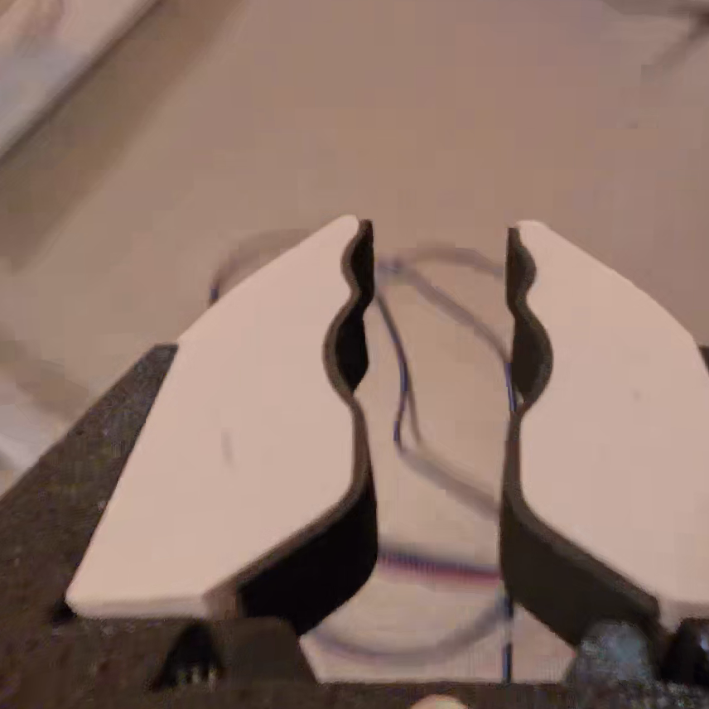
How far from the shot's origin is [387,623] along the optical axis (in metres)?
0.31

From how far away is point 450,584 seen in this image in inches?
11.96

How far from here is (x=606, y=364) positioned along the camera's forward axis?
0.09 m

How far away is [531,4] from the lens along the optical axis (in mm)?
354

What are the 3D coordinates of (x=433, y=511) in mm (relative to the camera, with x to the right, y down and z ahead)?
(40, 70, 313)

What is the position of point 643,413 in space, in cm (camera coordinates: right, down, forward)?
(3.7, 0.7, 7.9)

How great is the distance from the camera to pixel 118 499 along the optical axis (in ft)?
0.26

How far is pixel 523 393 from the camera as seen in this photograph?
0.11 meters

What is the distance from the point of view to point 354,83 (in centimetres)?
37.7

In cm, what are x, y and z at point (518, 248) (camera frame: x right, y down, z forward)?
(3.0, -1.9, 11.2)

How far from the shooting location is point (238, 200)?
1.253 ft

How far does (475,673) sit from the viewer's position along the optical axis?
0.29m
